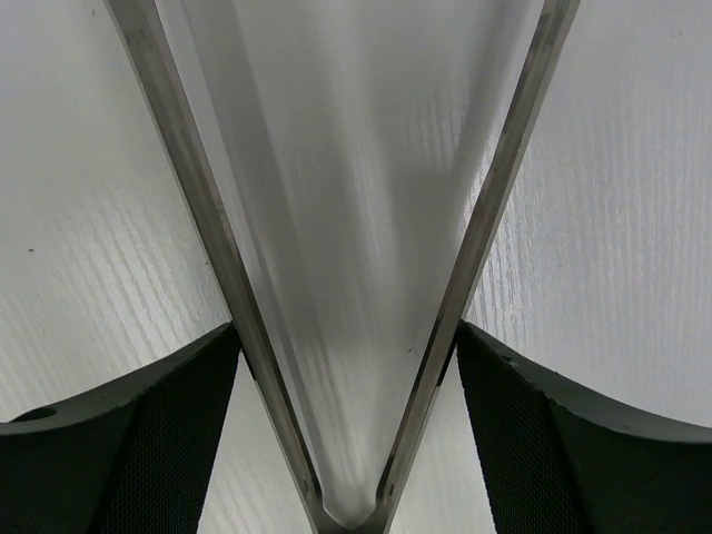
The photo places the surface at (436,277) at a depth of 14.3 cm.
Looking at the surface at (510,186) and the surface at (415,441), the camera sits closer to the surface at (510,186).
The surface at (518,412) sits 9.4 cm from the camera.
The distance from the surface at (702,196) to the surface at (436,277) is 8.6 cm.
